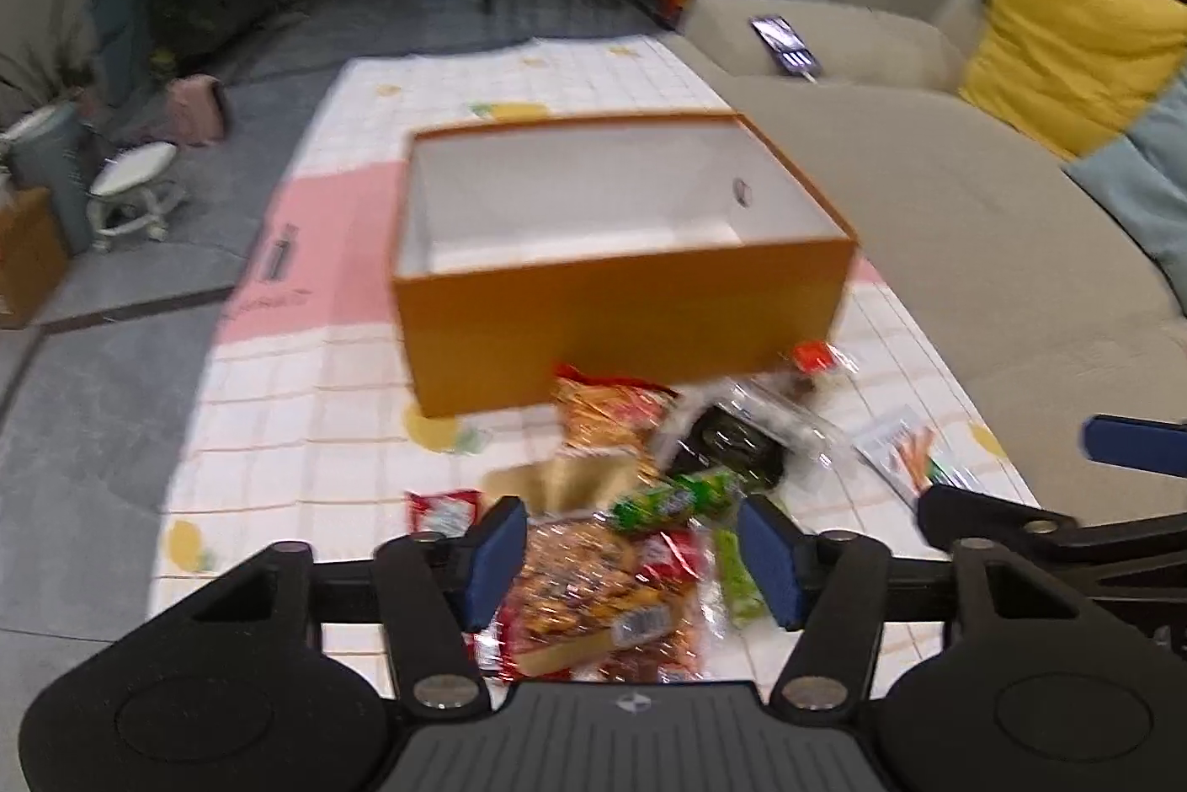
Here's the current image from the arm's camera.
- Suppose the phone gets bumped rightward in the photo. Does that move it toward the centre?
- no
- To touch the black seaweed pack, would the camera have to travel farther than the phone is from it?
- no
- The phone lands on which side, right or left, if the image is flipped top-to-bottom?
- right
